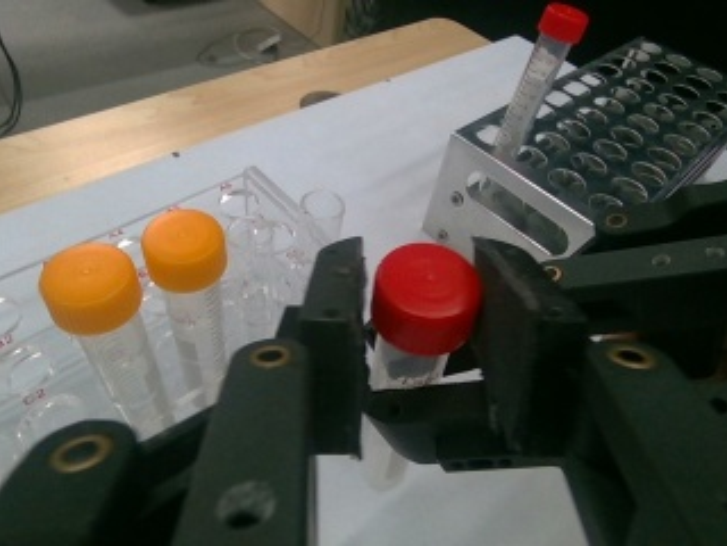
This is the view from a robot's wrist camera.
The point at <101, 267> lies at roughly 4.6 inches from the camera.
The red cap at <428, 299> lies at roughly 3.8 inches from the camera.
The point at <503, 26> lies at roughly 44.5 inches from the camera.
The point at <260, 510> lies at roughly 1.9 inches from the camera.
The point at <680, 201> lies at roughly 4.8 inches from the camera.
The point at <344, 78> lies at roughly 18.5 inches from the camera.
